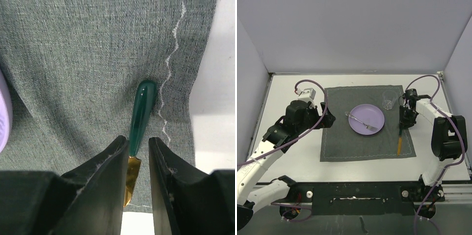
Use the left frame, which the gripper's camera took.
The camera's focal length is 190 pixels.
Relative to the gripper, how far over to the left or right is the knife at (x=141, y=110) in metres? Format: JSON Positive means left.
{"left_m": -0.003}
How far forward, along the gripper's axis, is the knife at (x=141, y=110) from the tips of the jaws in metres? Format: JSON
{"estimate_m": 0.020}
